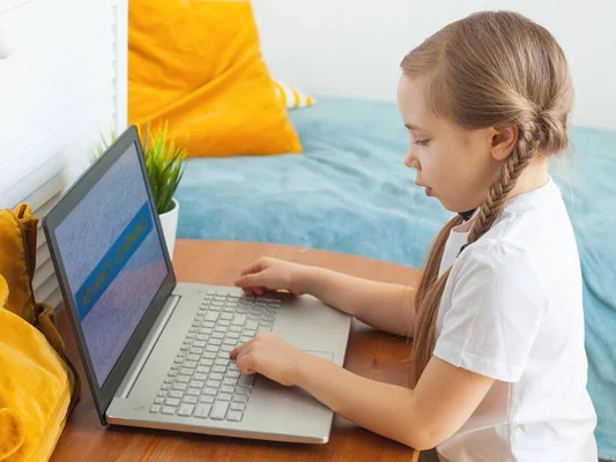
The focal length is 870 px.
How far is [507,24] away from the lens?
104cm

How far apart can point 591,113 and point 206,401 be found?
2.10 meters

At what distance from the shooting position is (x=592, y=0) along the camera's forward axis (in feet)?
8.54

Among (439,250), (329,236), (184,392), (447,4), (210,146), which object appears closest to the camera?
(184,392)

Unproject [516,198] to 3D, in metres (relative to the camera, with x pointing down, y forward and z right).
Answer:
(-0.04, 1.05, 0.25)

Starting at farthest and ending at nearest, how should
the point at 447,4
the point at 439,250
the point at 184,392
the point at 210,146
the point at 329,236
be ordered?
the point at 447,4
the point at 210,146
the point at 329,236
the point at 439,250
the point at 184,392

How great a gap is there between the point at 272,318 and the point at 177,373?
188mm

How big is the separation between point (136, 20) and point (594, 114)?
57.0 inches

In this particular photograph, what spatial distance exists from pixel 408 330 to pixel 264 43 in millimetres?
1894

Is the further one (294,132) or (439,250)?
(294,132)

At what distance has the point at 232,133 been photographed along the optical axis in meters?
2.21

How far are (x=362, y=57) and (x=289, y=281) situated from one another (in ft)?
5.65

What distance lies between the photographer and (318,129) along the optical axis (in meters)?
2.40

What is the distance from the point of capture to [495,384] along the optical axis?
1.06 meters

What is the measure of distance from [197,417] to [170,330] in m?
0.20

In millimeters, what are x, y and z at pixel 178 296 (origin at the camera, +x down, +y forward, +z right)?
(93, 1229, -184)

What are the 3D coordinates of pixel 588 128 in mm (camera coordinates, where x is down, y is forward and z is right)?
(-306, 2587, 839)

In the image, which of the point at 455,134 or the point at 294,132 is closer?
the point at 455,134

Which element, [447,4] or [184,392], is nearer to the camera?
[184,392]

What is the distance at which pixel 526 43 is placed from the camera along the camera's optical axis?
1031 mm

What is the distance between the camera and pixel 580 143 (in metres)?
2.43

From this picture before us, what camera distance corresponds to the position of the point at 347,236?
186 cm

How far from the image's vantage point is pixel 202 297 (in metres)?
1.23
